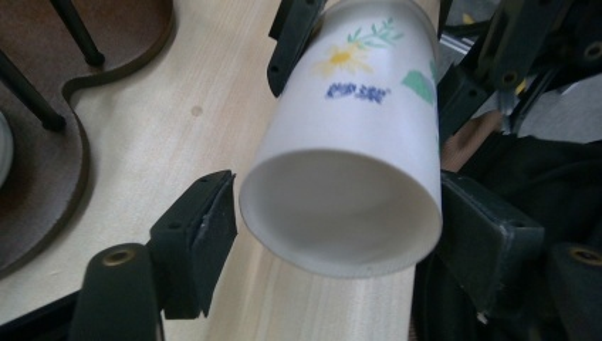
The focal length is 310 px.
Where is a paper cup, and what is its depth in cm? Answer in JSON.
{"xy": [341, 189], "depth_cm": 7.7}
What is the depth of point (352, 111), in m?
0.074
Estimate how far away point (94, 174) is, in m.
0.147
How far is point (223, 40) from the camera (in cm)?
19.1
